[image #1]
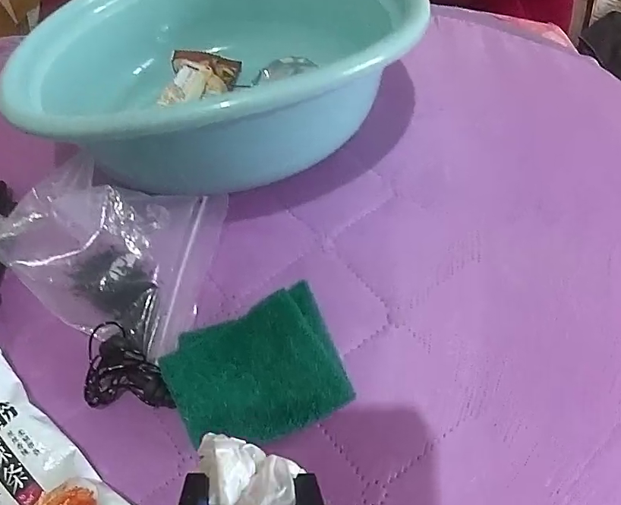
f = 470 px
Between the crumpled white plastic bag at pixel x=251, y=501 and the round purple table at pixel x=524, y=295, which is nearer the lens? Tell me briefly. That would be the crumpled white plastic bag.
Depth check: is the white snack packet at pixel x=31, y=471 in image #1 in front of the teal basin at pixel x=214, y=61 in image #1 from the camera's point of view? Yes
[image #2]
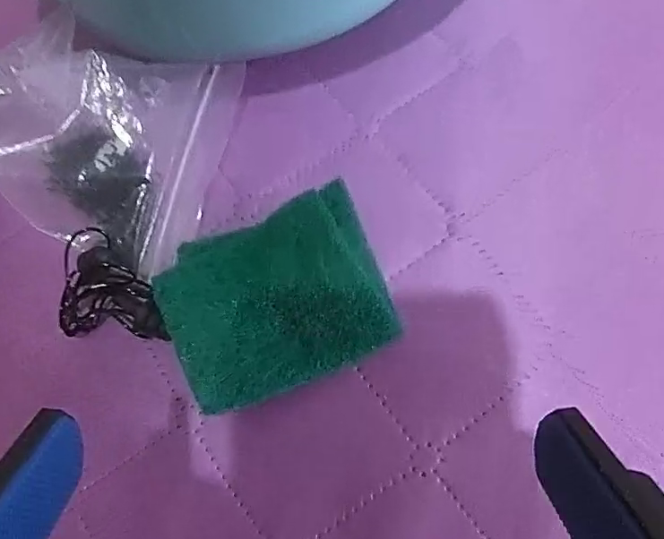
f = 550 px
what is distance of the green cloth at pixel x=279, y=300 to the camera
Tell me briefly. The depth is 18.7 cm.
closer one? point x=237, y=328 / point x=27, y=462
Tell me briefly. That's point x=27, y=462.
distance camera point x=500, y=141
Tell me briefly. It's 21.4 cm away.
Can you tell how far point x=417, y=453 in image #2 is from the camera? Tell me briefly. Point x=417, y=453 in image #2 sits about 17.4 cm away.
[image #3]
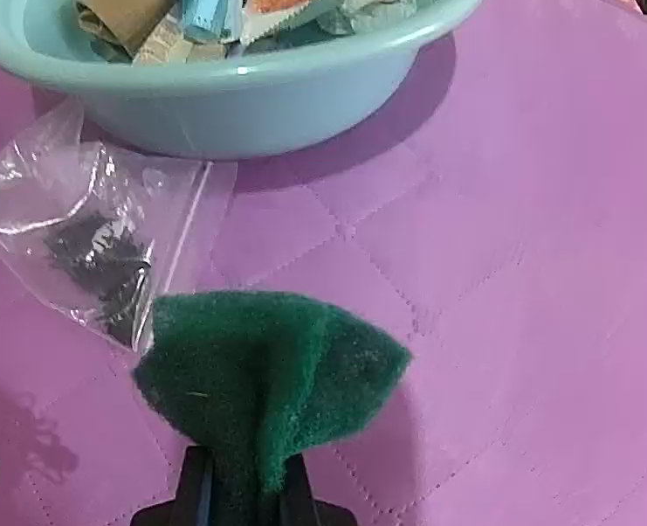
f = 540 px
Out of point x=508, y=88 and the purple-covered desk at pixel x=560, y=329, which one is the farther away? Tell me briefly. Point x=508, y=88 lies farther out.
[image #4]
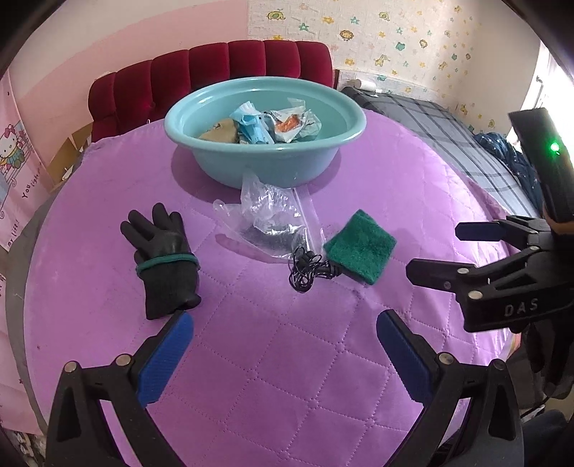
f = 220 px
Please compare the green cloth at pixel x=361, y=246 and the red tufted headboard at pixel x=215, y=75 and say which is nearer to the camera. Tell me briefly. The green cloth, by the look of it.
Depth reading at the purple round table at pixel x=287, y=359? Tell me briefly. Approximately 18.0 cm.
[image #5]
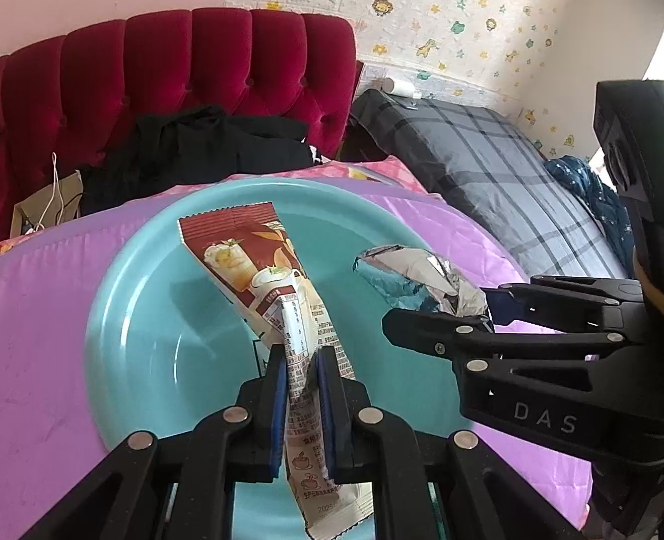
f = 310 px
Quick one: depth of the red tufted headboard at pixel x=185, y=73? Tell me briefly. That's 64.2 cm.
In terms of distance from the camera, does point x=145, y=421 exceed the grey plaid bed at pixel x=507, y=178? No
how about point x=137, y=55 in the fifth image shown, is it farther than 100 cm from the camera No
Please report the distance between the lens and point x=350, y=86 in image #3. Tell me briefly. 22.7 cm.
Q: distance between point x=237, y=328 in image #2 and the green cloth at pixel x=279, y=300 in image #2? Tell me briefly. It comes to 1.7 cm.
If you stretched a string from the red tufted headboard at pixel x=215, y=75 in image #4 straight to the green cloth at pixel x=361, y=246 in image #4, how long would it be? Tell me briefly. About 100.7 cm, straight-line.
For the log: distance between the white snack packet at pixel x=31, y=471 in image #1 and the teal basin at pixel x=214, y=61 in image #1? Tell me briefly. Roughly 30.2 cm.
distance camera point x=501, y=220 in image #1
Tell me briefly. Estimated at 25.6 cm.
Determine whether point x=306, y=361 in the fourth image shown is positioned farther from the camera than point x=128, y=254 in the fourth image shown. No
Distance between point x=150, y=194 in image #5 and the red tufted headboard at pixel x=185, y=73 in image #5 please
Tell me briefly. The distance is about 37.9 cm.
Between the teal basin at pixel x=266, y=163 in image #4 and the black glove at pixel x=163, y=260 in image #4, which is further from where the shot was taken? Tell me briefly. Looks like the teal basin.
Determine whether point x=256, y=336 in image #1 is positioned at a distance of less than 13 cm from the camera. No
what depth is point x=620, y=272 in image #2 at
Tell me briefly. 18.7 cm.
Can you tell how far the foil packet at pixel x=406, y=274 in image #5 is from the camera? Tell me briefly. 15.2 cm, roughly.
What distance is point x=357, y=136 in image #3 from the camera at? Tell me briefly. I'd say 28.4 cm.
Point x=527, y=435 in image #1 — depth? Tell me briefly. Roughly 18.3 cm from the viewpoint.
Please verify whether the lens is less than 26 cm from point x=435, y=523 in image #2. Yes
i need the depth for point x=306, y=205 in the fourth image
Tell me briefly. The depth is 26.0 cm.
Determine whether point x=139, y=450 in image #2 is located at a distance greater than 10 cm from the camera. Yes
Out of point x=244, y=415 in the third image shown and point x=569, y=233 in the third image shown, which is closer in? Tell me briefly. Point x=244, y=415 in the third image shown is closer.
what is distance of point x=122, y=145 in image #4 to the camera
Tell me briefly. Somewhere near 32.9 cm.
